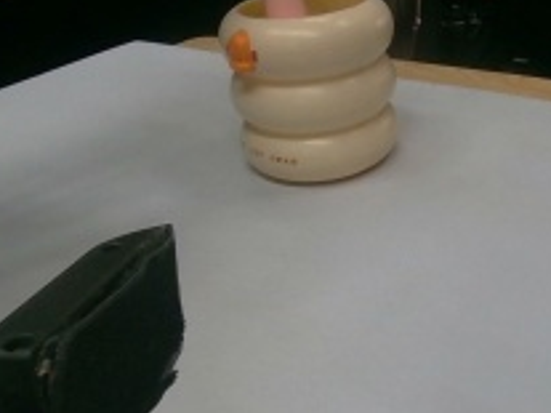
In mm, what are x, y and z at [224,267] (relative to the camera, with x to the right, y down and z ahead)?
(-24, 31, 299)

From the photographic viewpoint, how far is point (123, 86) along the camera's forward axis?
0.578 metres

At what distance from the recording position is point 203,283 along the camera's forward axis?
291mm

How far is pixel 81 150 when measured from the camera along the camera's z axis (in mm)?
460

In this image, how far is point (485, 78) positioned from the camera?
0.514 m

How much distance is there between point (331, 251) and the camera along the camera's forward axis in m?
0.295

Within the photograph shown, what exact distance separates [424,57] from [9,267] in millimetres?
1549

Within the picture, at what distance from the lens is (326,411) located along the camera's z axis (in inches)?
8.29

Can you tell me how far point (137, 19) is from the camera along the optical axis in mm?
1057

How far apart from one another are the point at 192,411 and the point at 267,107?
0.571 feet

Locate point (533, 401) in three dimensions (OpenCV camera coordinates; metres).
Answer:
(0.093, 0.070, 0.195)

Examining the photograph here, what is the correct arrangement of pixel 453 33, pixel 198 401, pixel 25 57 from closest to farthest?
pixel 198 401 < pixel 25 57 < pixel 453 33

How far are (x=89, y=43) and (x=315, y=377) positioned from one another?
0.905m

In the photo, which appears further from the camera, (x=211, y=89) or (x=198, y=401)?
(x=211, y=89)

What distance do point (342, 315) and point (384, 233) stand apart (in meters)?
0.065

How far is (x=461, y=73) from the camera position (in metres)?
0.541

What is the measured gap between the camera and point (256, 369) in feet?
0.773

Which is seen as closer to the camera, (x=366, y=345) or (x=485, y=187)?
(x=366, y=345)

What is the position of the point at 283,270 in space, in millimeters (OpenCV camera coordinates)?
(5, 32, 289)

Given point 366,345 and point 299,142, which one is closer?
point 366,345

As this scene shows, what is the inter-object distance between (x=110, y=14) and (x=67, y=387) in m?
1.046

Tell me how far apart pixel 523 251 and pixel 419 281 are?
55 millimetres

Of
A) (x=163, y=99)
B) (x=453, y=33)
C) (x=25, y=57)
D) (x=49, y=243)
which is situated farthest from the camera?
(x=453, y=33)
